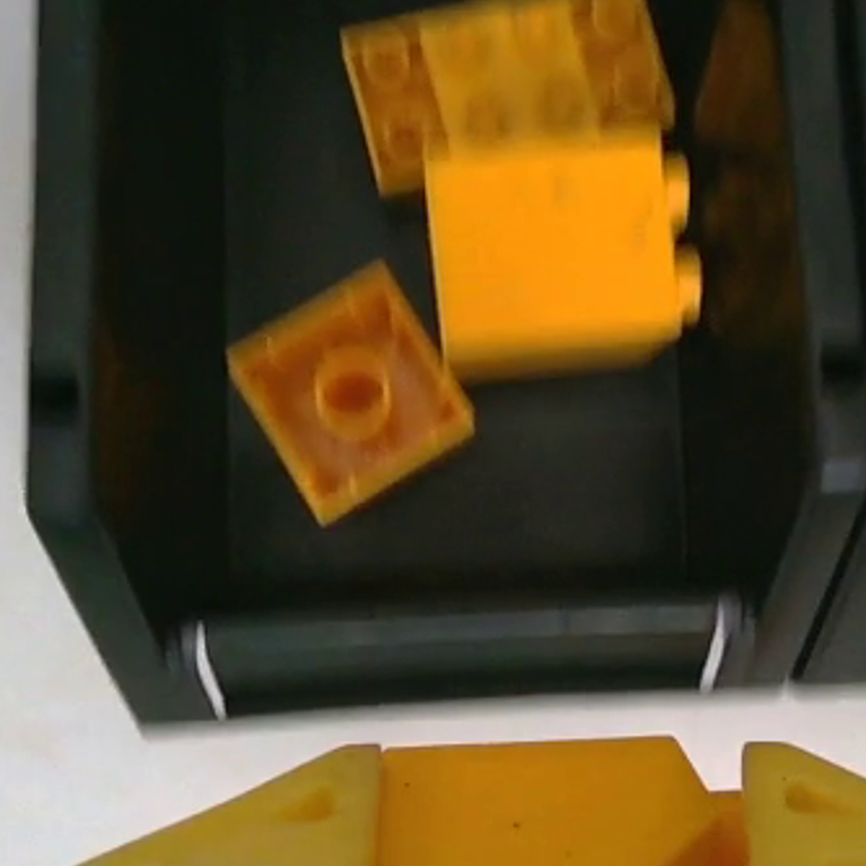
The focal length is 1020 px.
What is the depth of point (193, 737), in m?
0.214
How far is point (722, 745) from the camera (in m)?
0.224
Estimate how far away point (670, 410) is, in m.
0.225
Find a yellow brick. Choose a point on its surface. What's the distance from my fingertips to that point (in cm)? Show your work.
Where the fingertips would meet: at (562, 808), depth ≈ 9.4 cm
Yellow brick: at (563, 273), depth ≈ 16.2 cm
Ahead = object depth − fingertip depth = 16.2 − 9.4 = 6.8 cm
Right of the fingertips ≈ 0.1 cm
Down from the fingertips ≈ -6.0 cm
Straight-line distance = √(ahead² + right² + down²) = √(6.8² + 0.1² + (-6.0)²) = 9.1 cm
